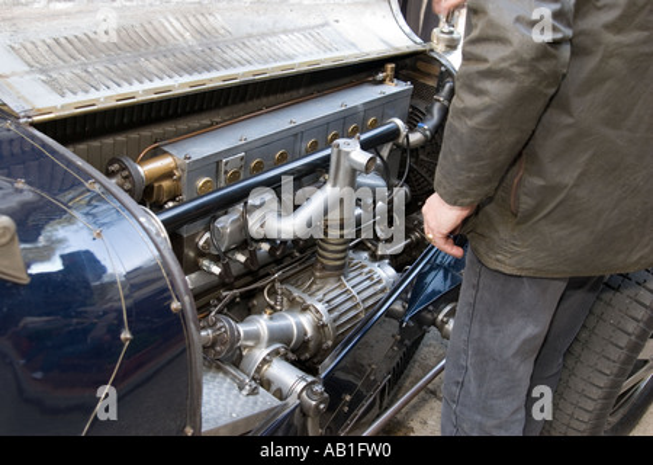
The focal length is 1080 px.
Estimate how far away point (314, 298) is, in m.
3.580
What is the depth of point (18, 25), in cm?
314.5
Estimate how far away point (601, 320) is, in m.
3.412
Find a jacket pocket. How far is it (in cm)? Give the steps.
Position in the image: (517, 185)
Endpoints: (512, 214), (521, 154)
Span in the image = √((521 - 512)² + (214 - 154)²) = 61 px
Actual span ≈ 15.3 cm
Distance = focal length × actual span / span in the image = 1080 × 15.3 / 61 = 270.9 cm
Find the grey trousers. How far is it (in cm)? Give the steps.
Position in the image: (510, 349)
Endpoints: (467, 433), (543, 279)
Span in the image = √((543 - 467)² + (433 - 279)²) = 172 px
Actual span ≈ 48.5 cm
Distance = focal length × actual span / span in the image = 1080 × 48.5 / 172 = 304.5 cm
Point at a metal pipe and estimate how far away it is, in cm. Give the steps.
Position in the image: (267, 179)
Endpoints: (160, 220), (401, 127)
Span in the image = √((401 - 160)² + (220 - 127)²) = 258 px
Actual span ≈ 76.1 cm
Distance = focal length × actual span / span in the image = 1080 × 76.1 / 258 = 318.6 cm
